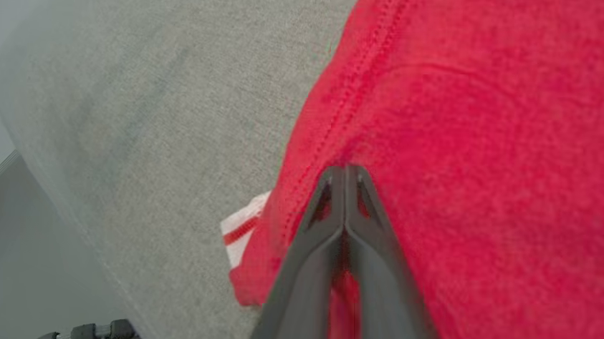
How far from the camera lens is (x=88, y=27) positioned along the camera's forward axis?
253mm

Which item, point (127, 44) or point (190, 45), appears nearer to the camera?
point (190, 45)

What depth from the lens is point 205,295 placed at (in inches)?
4.99

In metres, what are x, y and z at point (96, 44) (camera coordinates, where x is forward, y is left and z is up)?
(0.237, 0.135, 0.082)

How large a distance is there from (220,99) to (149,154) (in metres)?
0.043

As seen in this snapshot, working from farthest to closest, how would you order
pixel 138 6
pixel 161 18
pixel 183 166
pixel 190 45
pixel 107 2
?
pixel 107 2
pixel 138 6
pixel 161 18
pixel 190 45
pixel 183 166

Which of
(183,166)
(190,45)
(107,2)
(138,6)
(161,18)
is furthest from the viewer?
(107,2)

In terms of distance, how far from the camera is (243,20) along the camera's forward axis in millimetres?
177

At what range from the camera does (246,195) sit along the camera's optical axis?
0.439ft

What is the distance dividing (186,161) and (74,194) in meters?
0.077

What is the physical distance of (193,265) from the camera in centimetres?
13.4

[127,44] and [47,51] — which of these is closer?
[127,44]

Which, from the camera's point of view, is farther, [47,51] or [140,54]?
[47,51]

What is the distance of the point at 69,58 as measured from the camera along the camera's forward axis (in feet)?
0.812

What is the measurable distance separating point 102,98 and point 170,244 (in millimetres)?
114

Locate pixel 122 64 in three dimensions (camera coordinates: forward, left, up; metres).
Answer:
(0.211, 0.105, 0.062)

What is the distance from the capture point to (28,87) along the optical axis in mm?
265

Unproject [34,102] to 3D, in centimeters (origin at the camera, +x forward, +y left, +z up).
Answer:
(25.0, 18.2, 4.6)

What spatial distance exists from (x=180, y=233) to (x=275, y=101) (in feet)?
0.209

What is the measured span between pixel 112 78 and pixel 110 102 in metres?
0.019

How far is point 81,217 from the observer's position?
0.182m

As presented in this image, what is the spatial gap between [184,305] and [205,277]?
12mm

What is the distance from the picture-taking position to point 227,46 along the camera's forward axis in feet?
0.569
